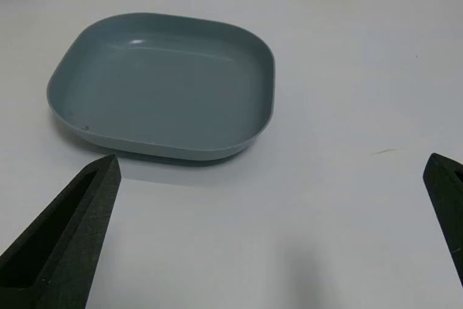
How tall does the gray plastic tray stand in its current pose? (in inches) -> 0.8 inches
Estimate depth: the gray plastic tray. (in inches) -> 10.7 inches
